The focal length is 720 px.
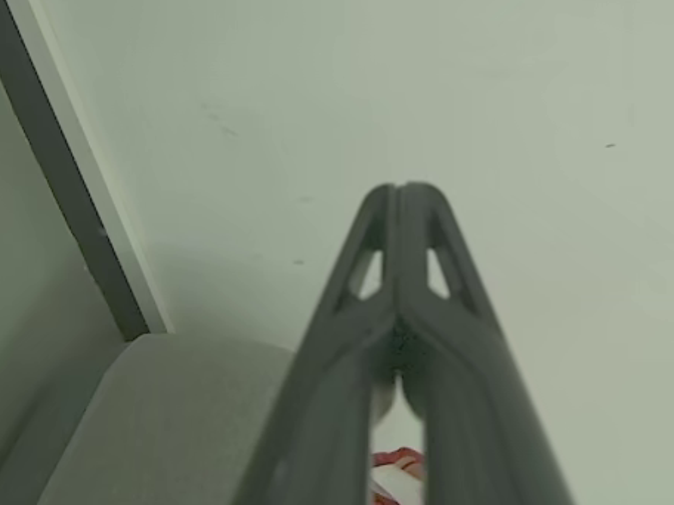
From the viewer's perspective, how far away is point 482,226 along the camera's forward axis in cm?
71.2

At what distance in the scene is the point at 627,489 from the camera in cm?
84.9

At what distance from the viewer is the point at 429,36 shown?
599 mm

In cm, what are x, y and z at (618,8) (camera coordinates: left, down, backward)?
(-23.8, -20.6, -56.4)

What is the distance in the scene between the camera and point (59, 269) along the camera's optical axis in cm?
81.2

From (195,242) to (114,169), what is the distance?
0.11 m

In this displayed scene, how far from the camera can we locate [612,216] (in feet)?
2.18

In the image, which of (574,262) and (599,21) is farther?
(574,262)

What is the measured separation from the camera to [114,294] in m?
0.83

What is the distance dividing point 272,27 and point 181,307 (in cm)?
35.8

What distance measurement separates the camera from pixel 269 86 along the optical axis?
64.5 cm

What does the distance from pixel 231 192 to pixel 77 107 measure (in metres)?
0.16

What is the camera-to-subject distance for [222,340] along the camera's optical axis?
0.84m

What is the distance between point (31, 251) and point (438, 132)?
1.460ft

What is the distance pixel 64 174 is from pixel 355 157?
0.976ft

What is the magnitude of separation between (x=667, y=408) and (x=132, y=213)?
0.61m

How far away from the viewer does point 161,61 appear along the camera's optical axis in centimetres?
64.0

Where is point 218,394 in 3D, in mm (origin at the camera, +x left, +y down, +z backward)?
(112, 136, -716)

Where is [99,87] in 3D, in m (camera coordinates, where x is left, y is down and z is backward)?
(0.216, -0.153, -0.662)

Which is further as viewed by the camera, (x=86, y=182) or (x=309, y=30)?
(x=86, y=182)

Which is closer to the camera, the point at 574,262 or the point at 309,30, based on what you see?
the point at 309,30
